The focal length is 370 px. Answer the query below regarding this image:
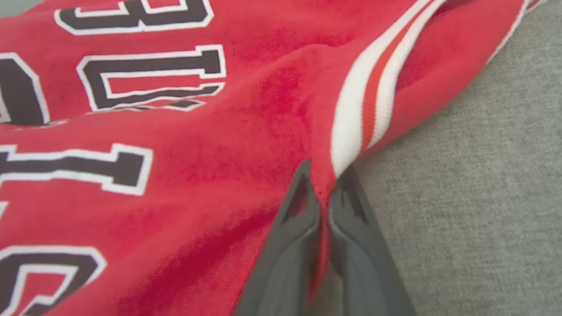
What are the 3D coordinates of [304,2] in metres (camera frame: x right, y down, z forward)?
(0.010, -0.064, 0.150)

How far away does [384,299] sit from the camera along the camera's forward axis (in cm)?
6.1

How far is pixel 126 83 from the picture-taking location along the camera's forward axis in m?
0.164

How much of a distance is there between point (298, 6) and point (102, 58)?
0.086 metres

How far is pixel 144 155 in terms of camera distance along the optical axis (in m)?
0.122

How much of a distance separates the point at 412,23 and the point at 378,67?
25 millimetres

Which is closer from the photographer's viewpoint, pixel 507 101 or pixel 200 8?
pixel 507 101

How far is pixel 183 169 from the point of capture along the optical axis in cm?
12.0

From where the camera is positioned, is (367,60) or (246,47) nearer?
(367,60)

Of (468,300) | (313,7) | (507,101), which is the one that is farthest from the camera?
(313,7)

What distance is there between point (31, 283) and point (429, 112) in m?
0.133

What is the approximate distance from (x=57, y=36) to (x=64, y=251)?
100mm

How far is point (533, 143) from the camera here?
10.2cm

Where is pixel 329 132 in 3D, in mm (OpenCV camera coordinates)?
(14, -7, 102)

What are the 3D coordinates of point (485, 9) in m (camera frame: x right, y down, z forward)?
(0.076, -0.056, 0.125)

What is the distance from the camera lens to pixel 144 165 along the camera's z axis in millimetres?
121

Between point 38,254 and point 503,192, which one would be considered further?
point 38,254

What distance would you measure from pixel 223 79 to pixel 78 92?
0.212ft

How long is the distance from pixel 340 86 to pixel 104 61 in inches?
4.27

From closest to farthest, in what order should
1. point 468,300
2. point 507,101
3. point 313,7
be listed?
1. point 468,300
2. point 507,101
3. point 313,7

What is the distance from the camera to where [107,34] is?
6.54 inches

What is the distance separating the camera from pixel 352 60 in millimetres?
122

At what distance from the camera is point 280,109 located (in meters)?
0.126
